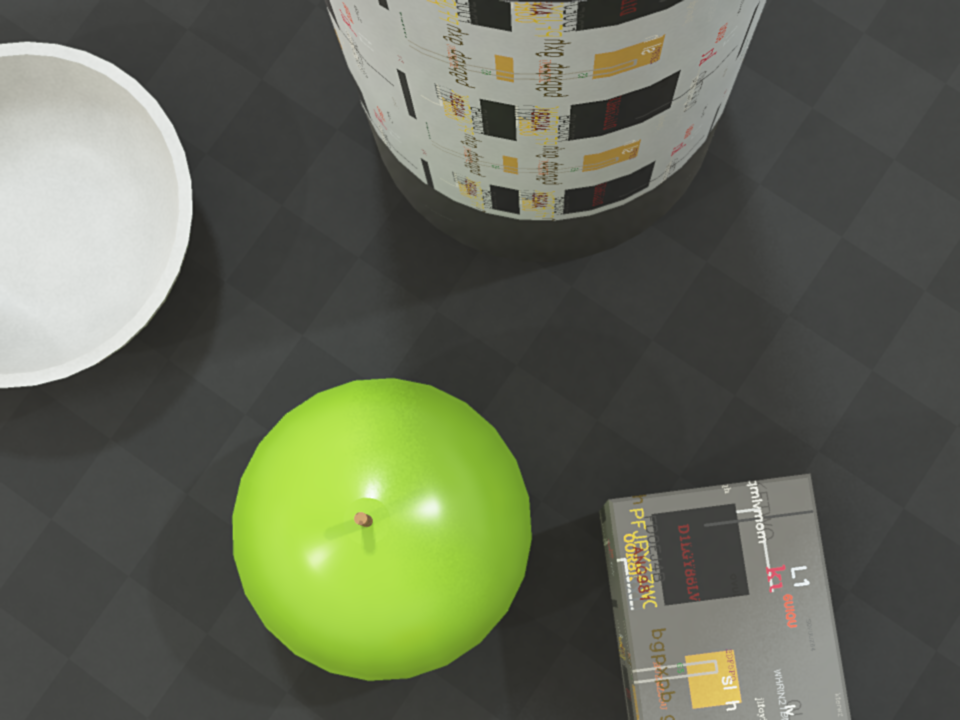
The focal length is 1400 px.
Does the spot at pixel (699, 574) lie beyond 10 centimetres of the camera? yes
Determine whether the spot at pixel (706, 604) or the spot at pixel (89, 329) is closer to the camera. the spot at pixel (706, 604)
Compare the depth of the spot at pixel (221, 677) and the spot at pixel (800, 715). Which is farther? the spot at pixel (221, 677)
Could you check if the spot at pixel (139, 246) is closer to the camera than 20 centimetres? no
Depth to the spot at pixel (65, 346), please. about 33.6 centimetres
